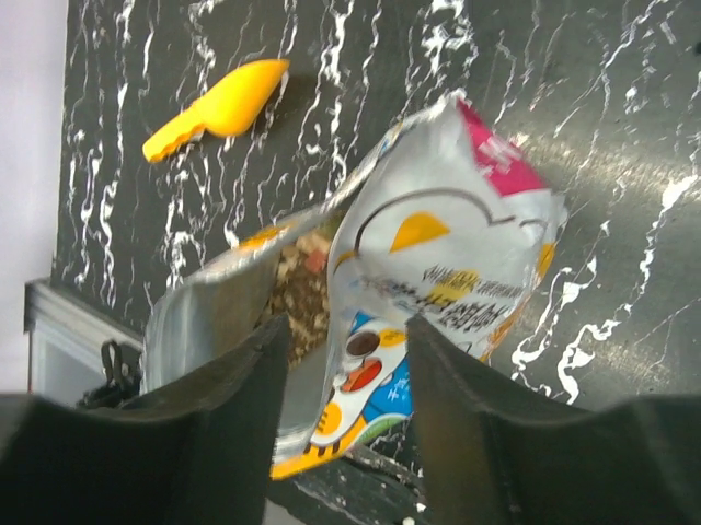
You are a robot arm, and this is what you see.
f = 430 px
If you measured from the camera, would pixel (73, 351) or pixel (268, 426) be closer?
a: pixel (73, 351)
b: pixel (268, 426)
b

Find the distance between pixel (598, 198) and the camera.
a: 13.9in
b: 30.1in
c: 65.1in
a

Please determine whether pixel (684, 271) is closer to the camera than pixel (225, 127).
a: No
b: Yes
b

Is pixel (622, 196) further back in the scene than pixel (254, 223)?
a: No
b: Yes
a

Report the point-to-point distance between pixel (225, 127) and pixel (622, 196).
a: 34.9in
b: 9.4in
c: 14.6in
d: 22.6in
c

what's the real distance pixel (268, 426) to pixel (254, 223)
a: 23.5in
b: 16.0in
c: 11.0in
b

